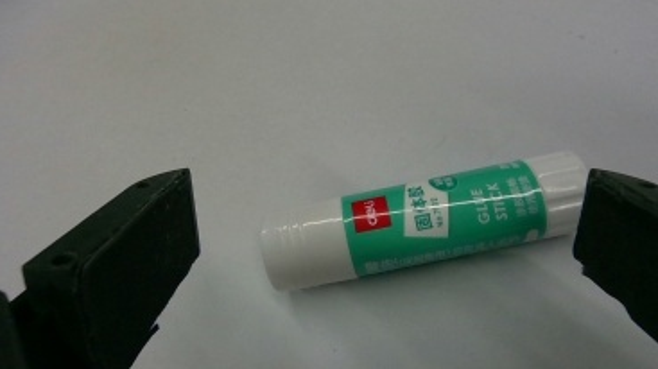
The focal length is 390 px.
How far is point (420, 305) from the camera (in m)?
0.12
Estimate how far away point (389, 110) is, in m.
0.17
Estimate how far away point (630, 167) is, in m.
0.14
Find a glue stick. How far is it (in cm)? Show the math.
Location: (445, 217)
Edges: (417, 182), (433, 260)
Size in the image = √((433 − 417)² + (260 − 182)²) = 80 px
Actual size ≈ 2.3 cm
Distance from the camera = focal length × actual size / size in the image = 390 × 2.3 / 80 = 11.2 cm
